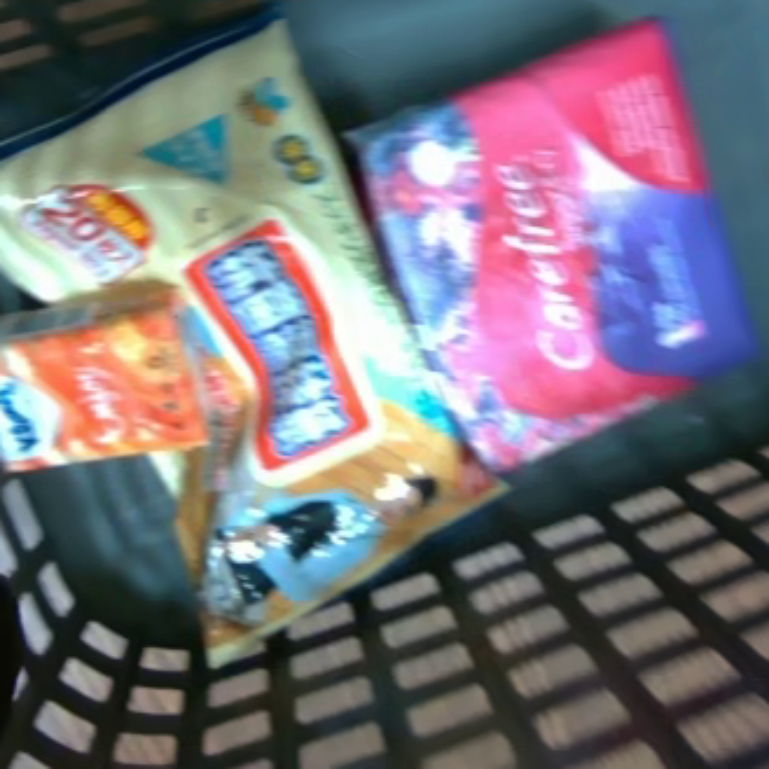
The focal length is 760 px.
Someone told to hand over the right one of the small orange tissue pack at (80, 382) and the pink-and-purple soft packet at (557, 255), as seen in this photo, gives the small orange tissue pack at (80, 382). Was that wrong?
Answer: yes
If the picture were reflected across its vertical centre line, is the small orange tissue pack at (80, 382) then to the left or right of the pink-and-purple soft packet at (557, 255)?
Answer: right
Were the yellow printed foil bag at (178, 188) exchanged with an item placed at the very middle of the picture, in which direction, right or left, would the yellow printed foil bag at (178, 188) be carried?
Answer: right
